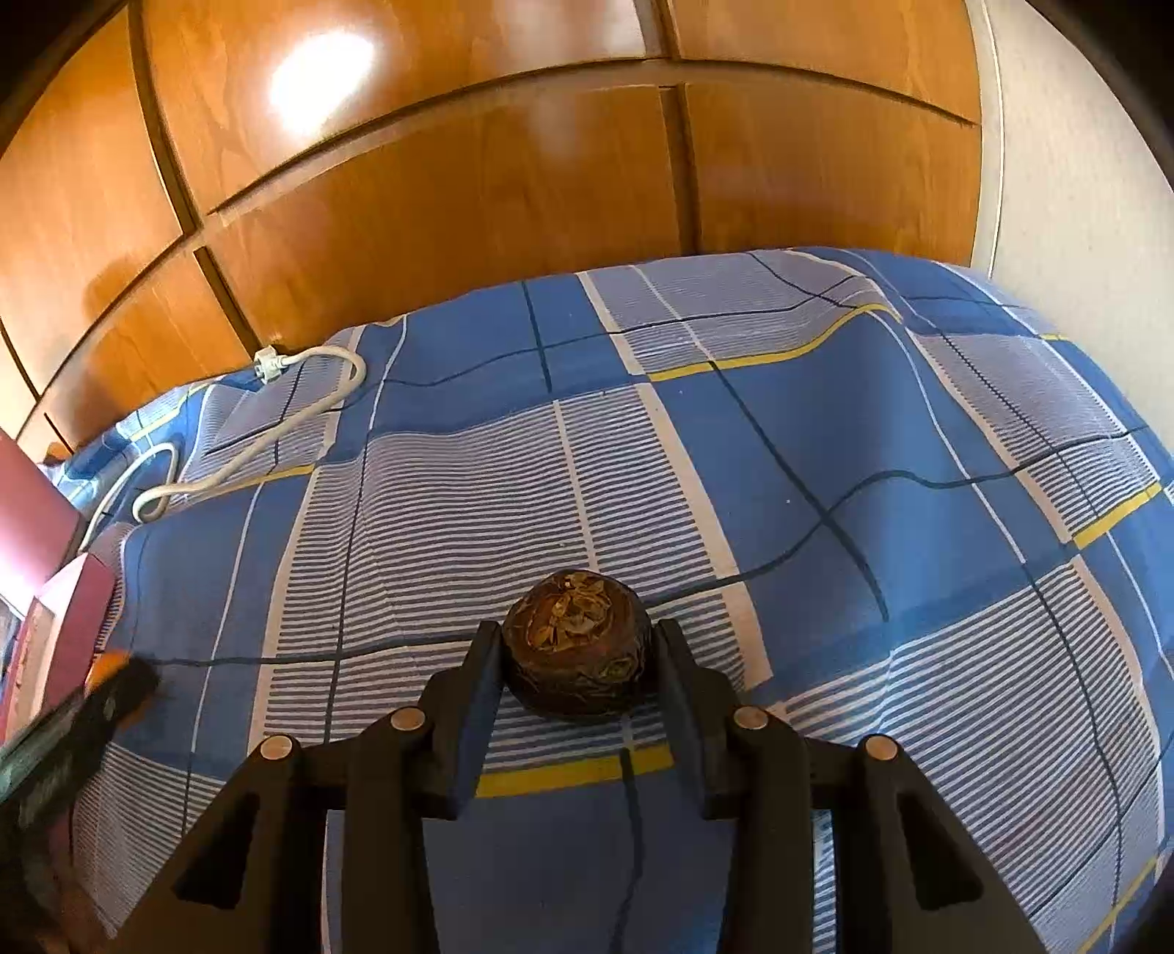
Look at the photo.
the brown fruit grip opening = 1.4 inches.
